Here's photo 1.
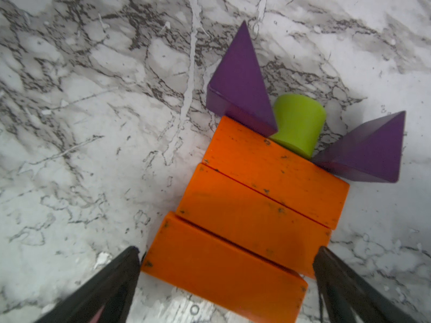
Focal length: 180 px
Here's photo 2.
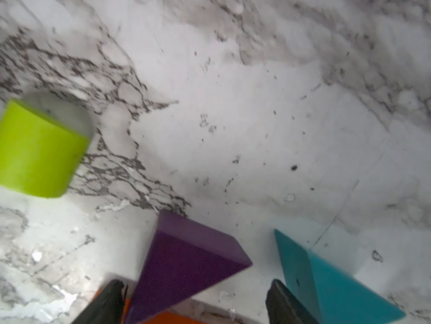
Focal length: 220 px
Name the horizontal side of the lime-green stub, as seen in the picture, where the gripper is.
Right.
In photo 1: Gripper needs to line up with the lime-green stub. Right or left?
Right.
